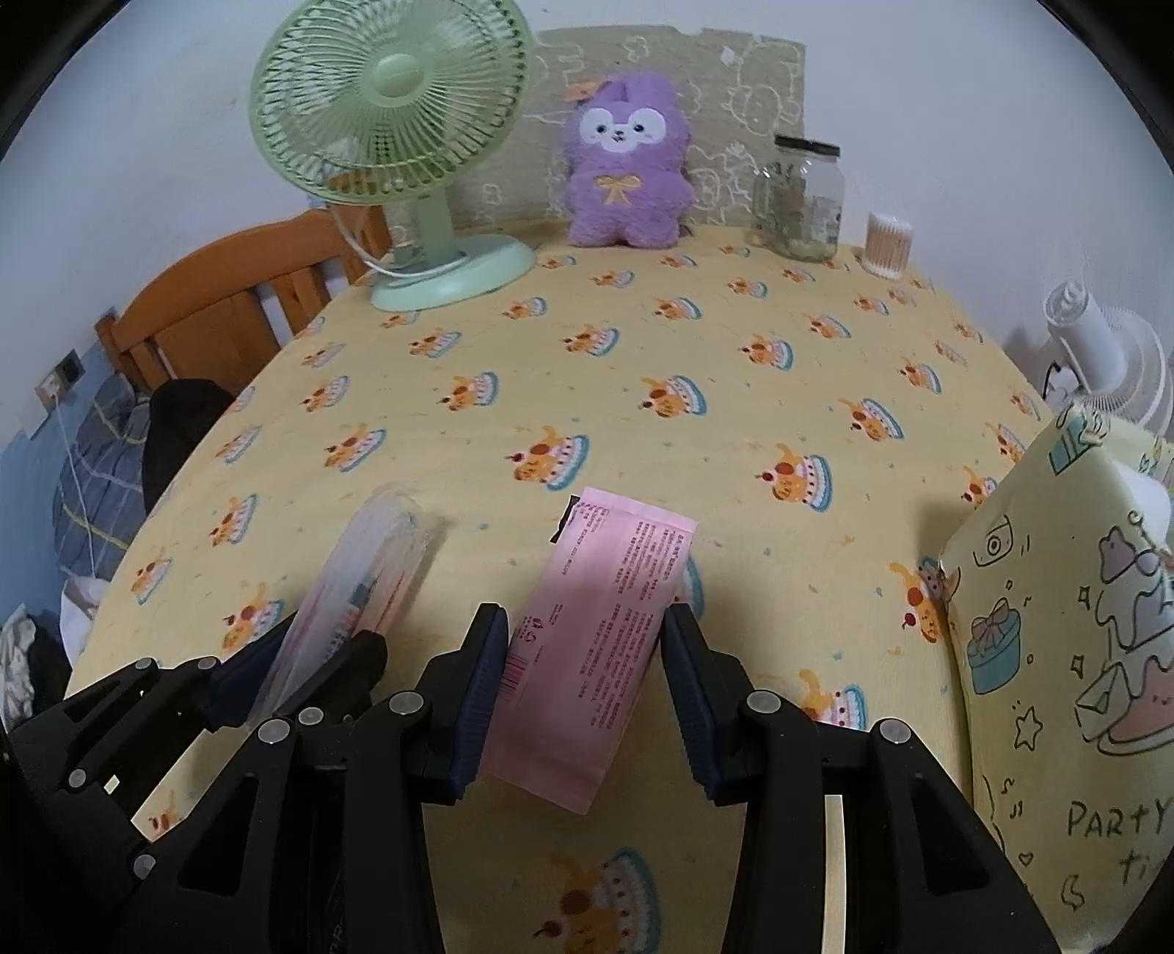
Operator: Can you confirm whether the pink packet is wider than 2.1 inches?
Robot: No.
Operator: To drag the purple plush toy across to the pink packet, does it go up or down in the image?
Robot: down
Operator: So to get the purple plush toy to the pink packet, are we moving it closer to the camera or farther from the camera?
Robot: closer
